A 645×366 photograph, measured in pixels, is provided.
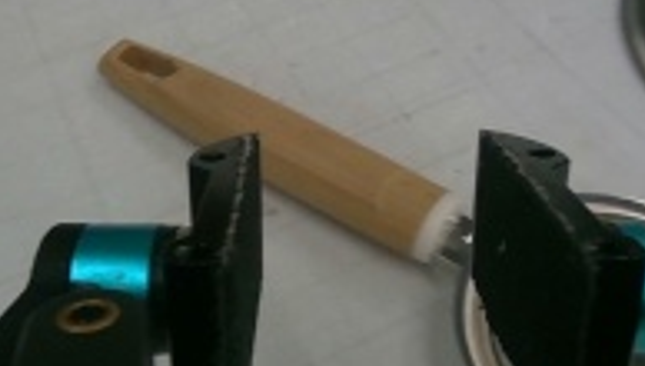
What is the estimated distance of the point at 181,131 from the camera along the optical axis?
213mm

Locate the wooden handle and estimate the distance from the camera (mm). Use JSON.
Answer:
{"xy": [287, 154], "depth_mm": 195}

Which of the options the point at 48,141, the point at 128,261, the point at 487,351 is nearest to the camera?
the point at 128,261

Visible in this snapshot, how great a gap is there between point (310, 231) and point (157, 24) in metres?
0.102

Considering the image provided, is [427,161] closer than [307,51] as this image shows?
Yes

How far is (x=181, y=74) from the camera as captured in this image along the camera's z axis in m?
0.214

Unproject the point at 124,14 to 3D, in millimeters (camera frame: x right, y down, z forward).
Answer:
(-71, -60, 255)

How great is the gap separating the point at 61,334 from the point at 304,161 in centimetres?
13.1

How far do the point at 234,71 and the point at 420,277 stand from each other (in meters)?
0.094

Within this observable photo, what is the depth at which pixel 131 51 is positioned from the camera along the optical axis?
22.7cm

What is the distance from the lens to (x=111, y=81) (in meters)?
0.226

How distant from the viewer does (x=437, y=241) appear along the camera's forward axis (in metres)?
0.184

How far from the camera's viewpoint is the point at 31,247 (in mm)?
198

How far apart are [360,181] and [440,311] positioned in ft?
0.126

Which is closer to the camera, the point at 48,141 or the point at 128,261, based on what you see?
the point at 128,261

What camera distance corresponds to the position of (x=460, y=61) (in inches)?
9.36

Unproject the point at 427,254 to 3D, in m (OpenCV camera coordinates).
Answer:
(0.026, 0.018, 0.183)

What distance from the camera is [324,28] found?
0.249m
